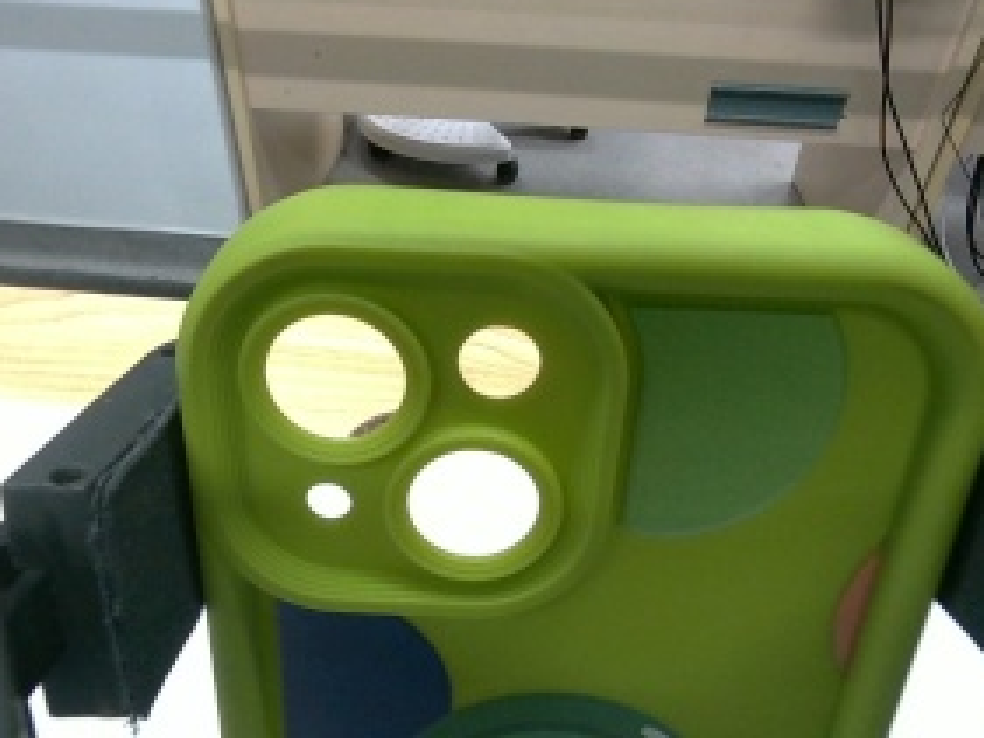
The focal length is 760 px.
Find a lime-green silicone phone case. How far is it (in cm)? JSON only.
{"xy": [744, 424], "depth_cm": 7.5}
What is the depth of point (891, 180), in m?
1.251
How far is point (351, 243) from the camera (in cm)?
6.7
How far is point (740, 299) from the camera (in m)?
0.069
